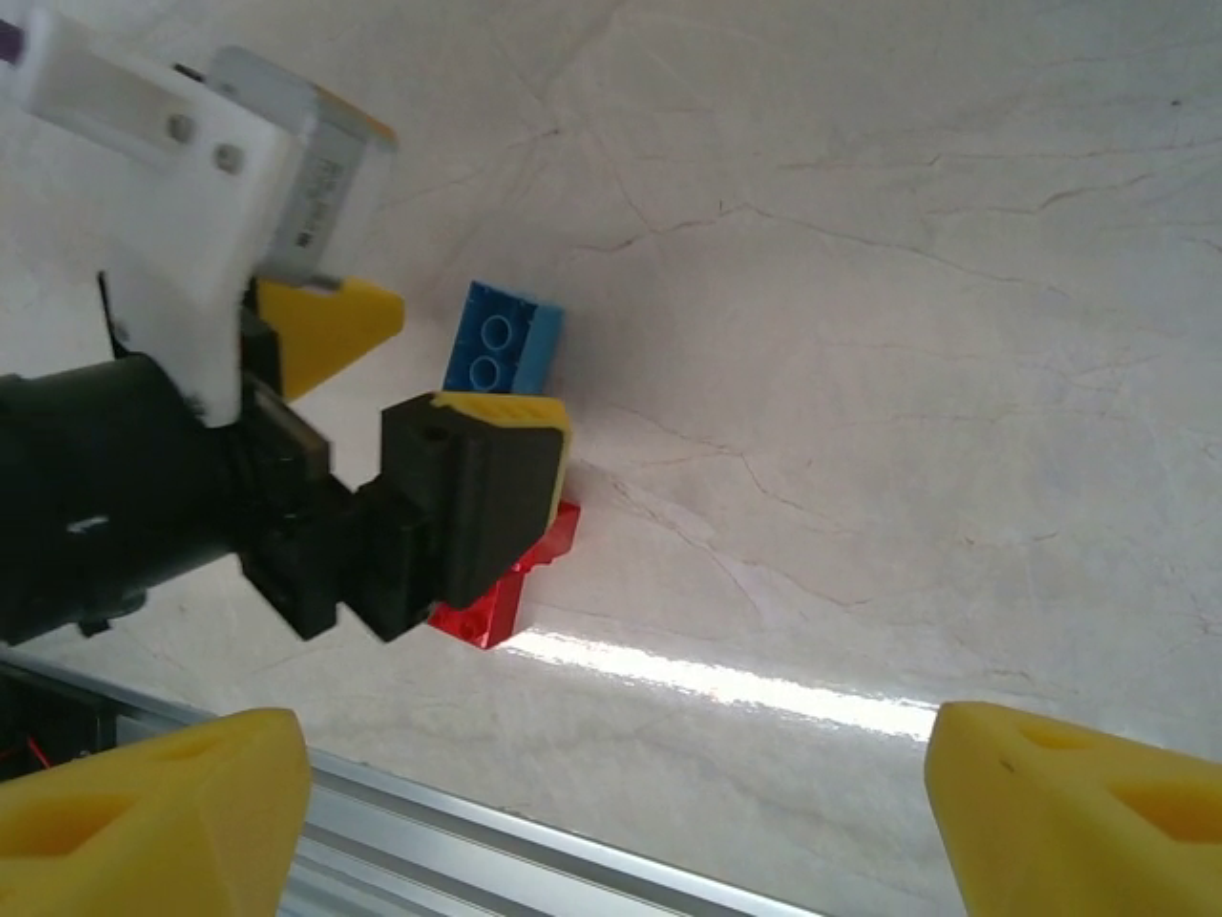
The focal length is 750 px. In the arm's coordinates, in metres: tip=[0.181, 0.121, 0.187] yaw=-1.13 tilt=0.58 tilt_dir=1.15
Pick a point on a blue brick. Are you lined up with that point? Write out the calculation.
Blue brick: pixel (506, 335)
Going straight down, the gripper lands at: (818, 546)
Error right in the image: about -0.114 m
Error up in the image: about 0.078 m
Image right, in the arm's axes = (cos(yaw), sin(yaw)) = (cos(-1.13), sin(-1.13)) = (0.427, -0.904)
Image up, in the arm's axes = (-sin(yaw), cos(yaw)) = (0.904, 0.427)
Move = error right * image right + error up * image up = -0.114 * (0.427, -0.904) + 0.078 * (0.904, 0.427) = (0.022, 0.136) m
Target = tip + move = (0.181, 0.121) + (0.022, 0.136) = (0.203, 0.257) m
Distance to move = sqrt(0.022^2 + 0.136^2) = 0.138 m
Lined up (within 0.02 m)? 0.138 >= 0.02, so no
